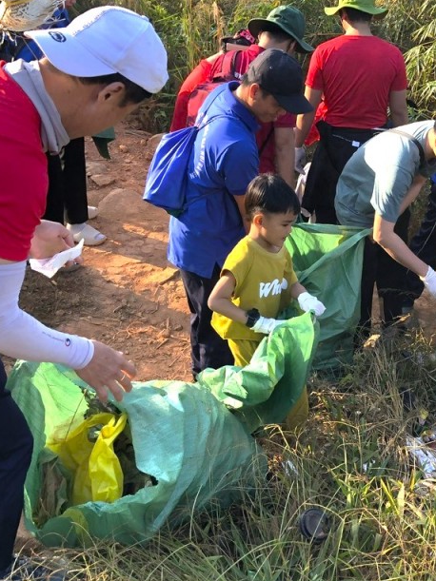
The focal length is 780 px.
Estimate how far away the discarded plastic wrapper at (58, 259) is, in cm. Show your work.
Opposite edges: (30, 267), (83, 246)
Real span: about 25.2 cm
Span in pixels = sqrt((83 - 30)^2 + (267 - 246)^2) = 57 px
Depth = focal length * real span / span in pixels = 780 * 25.2 / 57 = 344.8 cm
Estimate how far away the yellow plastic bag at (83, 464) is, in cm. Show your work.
Opposite edges: (93, 414), (93, 501)
Real span: about 26.0 cm
Span in pixels = 501 - 414 = 87 px
Depth = focal length * real span / span in pixels = 780 * 26.0 / 87 = 233.1 cm
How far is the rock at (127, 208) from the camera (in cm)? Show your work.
Opposite edges: (97, 205), (157, 212)
Real span: about 39.2 cm
Span in pixels = sqrt((157 - 97)^2 + (212 - 205)^2) = 60 px
Depth = focal length * real span / span in pixels = 780 * 39.2 / 60 = 509.6 cm
